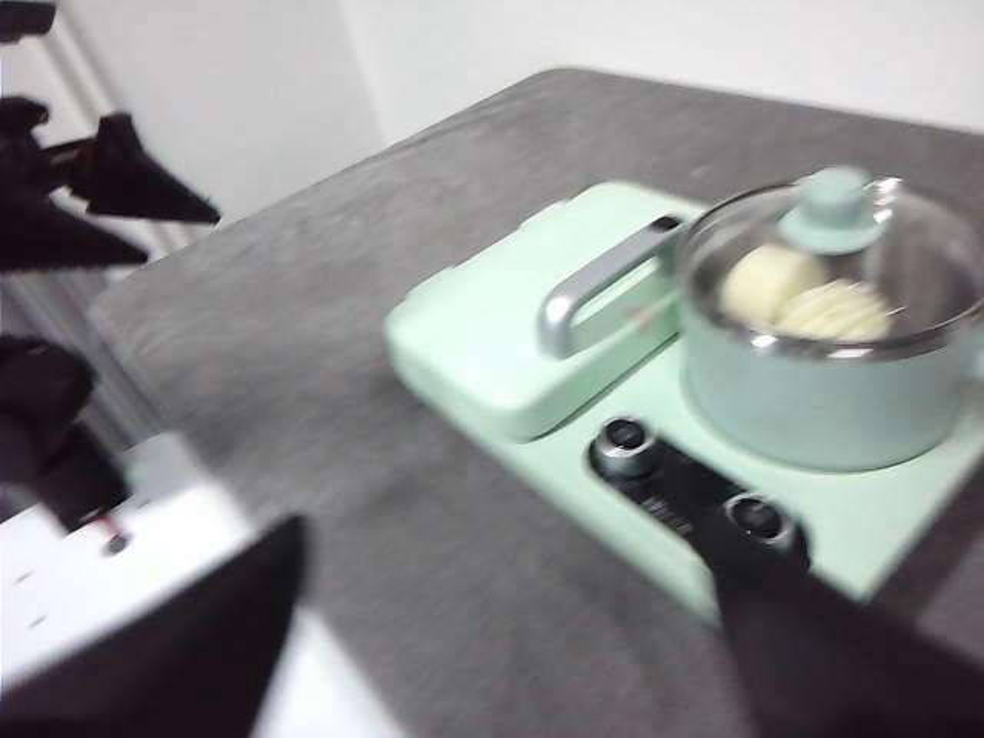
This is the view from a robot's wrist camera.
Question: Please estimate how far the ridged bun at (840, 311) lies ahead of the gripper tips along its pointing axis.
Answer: 24.5 centimetres.

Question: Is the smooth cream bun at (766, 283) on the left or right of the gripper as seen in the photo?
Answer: Right.

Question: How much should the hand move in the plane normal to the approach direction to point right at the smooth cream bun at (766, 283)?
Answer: 14.7 centimetres right / 2.6 centimetres down.

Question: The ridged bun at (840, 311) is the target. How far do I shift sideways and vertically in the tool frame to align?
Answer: 17.5 centimetres right / 3.2 centimetres down.

